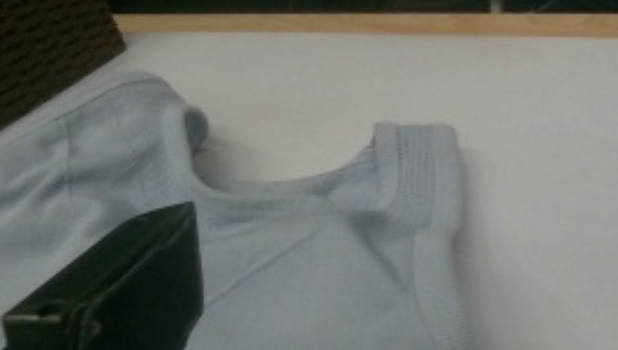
Q: depth of the spot at 454,156
[metres] Round it. Leave out the unit.
A: 0.29
Q: Is the spot at 336,202 farther from the camera than the spot at 241,24, or is it the other way around?
A: spot at 241,24
Q: Estimate how far from the lens the spot at 114,151 is. [metres] Round it. Leave out the unit.
A: 0.28
Q: Distance of the spot at 281,49 relative to the spot at 241,24 in metres? Round it. Leave out the unit.
A: 0.15
Q: Work out how far the spot at 322,33 is from the camera's viewpoint. [metres] Round it. Leave out the unit.
A: 0.49
Q: Quick one: depth of the spot at 281,49 in metres? Round it. Leave out the unit.
A: 0.48
Q: Report the depth value at the spot at 153,161. [metres] Round it. Leave out the unit.
A: 0.28
